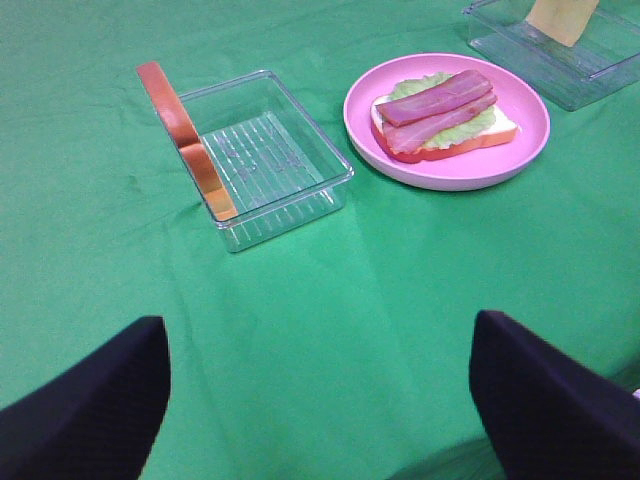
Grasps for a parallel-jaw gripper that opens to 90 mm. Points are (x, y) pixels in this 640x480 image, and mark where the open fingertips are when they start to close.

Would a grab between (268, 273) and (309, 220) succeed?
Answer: No

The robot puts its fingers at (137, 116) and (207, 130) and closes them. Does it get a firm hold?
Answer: No

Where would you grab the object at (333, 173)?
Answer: [[140, 152], [225, 129]]

